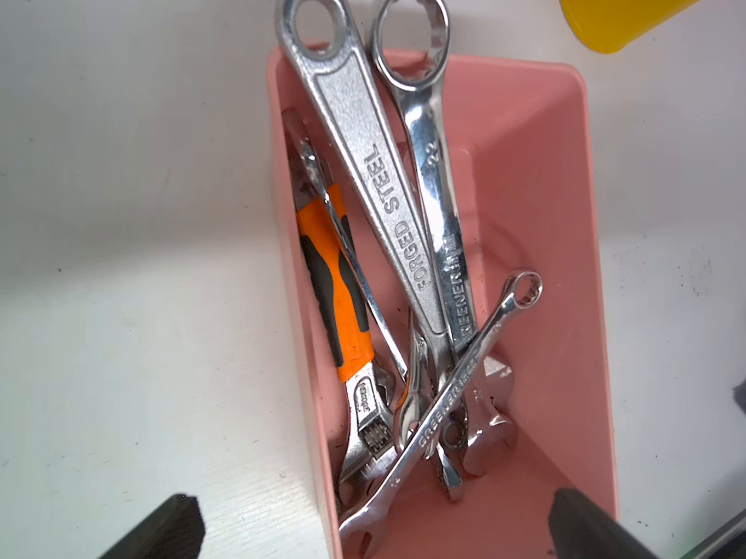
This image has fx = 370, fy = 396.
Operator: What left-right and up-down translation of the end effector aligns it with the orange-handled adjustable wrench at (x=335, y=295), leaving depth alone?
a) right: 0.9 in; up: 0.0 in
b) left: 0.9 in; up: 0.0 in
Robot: b)
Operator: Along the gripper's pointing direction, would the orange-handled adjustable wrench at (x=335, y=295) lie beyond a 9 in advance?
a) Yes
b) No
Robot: b)
